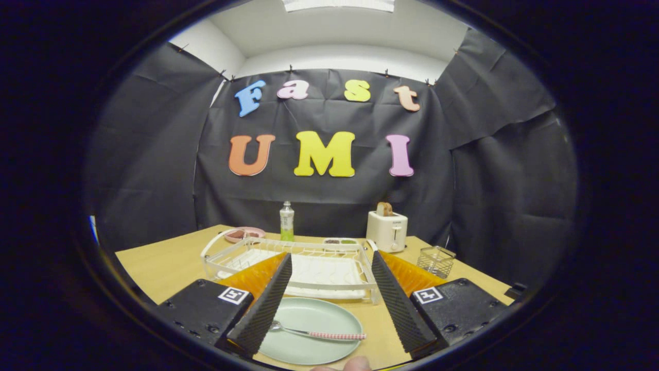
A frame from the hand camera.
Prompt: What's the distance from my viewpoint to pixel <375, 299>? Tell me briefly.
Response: The distance between the lens and pixel <375, 299> is 0.264m.

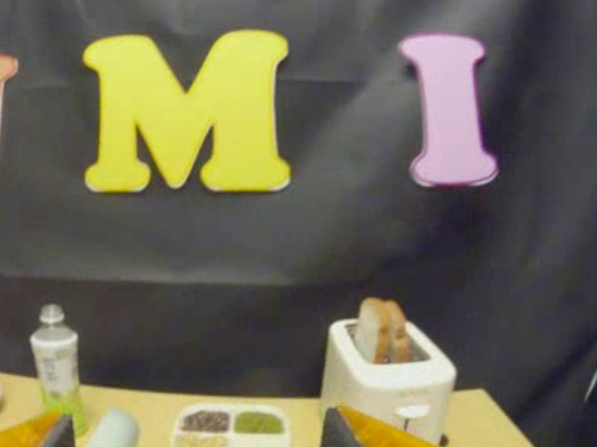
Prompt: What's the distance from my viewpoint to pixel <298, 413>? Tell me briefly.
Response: The distance between the lens and pixel <298, 413> is 0.718m.

